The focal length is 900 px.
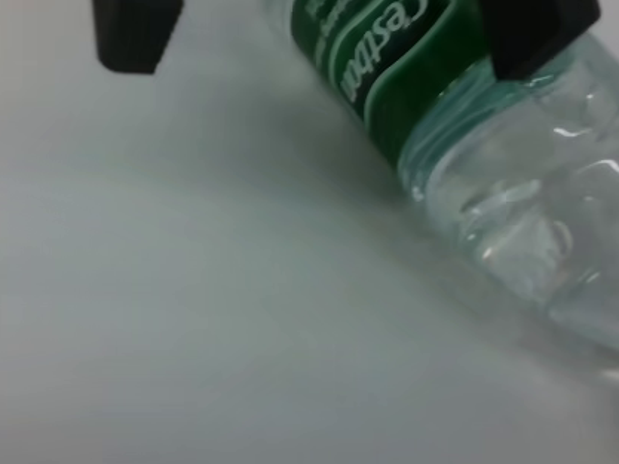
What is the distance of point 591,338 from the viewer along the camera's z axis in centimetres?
21.3

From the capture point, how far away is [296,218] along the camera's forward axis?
245 millimetres

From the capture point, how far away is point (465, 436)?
0.22m

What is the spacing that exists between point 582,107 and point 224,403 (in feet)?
0.35

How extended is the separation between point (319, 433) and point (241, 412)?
0.02 m

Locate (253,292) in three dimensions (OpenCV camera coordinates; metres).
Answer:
(-0.014, 0.016, 0.230)

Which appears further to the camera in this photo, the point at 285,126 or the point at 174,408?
the point at 285,126

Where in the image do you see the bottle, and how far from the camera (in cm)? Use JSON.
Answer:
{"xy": [487, 135], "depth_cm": 20.6}

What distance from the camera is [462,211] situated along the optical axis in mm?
213

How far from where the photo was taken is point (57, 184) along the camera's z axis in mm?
239

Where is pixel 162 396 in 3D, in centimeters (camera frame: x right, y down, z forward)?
(-3.4, 3.9, 21.1)

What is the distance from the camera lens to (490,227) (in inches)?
8.27

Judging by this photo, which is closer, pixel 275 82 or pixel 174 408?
pixel 174 408

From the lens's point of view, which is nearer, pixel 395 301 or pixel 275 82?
pixel 395 301

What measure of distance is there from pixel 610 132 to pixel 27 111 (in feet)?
0.50

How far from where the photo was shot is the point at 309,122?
0.26m

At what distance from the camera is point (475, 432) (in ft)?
0.72

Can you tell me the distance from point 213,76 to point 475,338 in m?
0.11
